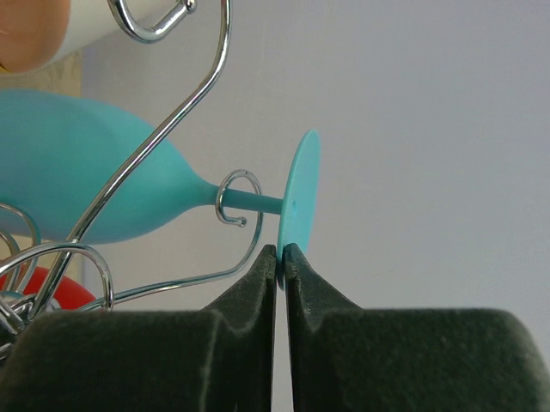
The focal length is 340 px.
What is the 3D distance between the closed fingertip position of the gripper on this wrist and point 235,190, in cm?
3.3

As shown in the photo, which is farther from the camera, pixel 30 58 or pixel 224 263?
pixel 224 263

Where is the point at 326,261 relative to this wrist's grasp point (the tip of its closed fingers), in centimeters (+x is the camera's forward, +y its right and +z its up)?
(27.4, 5.9, -4.8)

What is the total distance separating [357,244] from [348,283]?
2.09 inches

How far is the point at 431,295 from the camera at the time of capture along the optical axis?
1.292ft

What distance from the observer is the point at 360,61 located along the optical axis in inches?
14.23

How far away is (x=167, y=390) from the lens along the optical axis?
3.0cm

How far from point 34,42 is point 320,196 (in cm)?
30.1

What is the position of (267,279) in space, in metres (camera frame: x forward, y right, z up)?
(0.100, -0.004, -0.020)

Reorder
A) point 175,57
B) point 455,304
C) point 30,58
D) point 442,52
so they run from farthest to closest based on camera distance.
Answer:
point 175,57
point 455,304
point 442,52
point 30,58

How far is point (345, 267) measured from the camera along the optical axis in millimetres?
418

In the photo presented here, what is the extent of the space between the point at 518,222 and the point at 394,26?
0.24 m

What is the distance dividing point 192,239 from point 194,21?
28.0cm

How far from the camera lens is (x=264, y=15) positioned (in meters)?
0.38

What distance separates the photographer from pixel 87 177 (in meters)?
0.14

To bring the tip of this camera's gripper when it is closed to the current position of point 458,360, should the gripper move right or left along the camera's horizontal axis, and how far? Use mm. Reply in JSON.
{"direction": "right", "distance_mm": 18}

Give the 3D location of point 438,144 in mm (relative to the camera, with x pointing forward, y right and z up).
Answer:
(359, 169, 71)

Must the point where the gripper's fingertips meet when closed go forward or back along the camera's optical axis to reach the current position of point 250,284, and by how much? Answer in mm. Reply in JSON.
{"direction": "back", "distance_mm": 54}

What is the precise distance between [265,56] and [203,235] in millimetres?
245

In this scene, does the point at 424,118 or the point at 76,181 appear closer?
the point at 76,181

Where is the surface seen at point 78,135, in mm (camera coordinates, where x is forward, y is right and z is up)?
(138, -83, 31)

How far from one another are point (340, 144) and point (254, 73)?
13.2 cm

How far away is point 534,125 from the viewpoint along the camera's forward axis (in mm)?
331

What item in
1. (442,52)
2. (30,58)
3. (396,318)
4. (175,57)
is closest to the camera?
(396,318)

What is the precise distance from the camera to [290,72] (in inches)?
15.17

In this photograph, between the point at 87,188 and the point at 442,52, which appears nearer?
the point at 87,188

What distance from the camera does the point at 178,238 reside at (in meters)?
0.48
